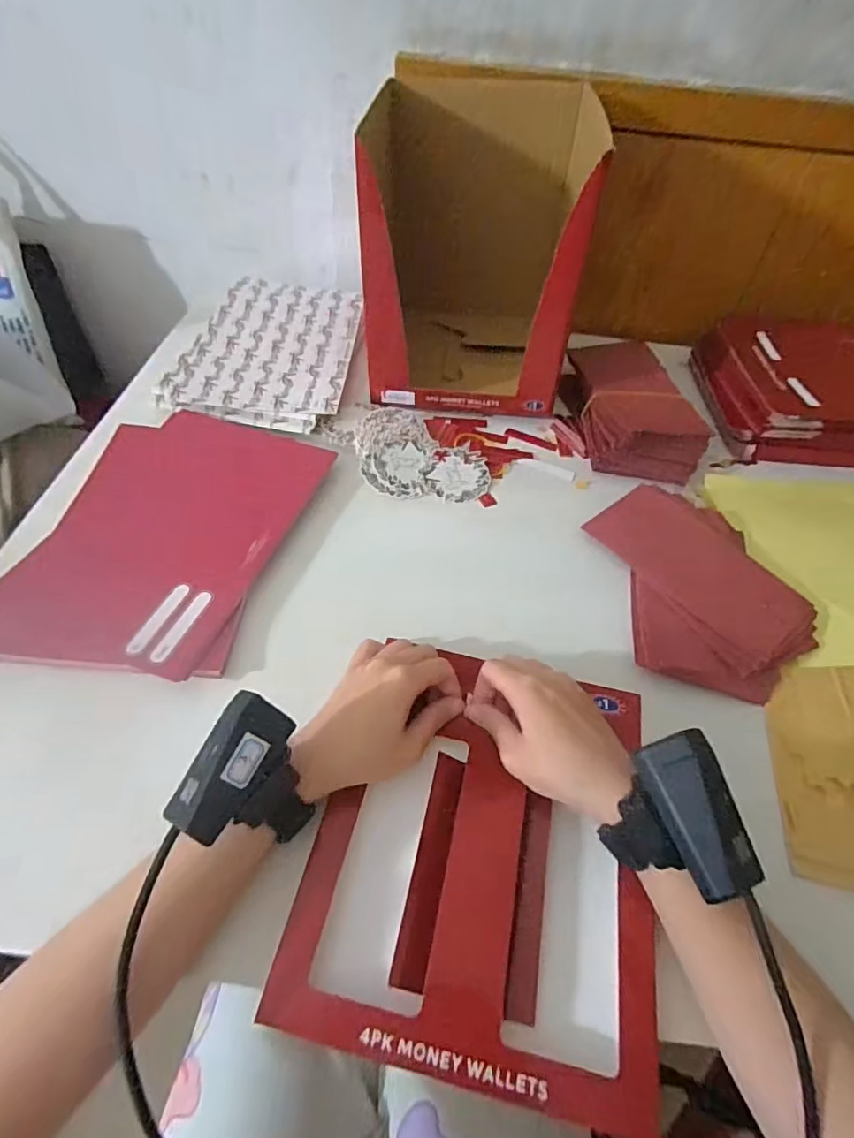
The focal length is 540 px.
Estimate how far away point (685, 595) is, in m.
0.447
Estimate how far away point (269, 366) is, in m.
0.629
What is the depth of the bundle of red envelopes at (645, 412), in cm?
58.7
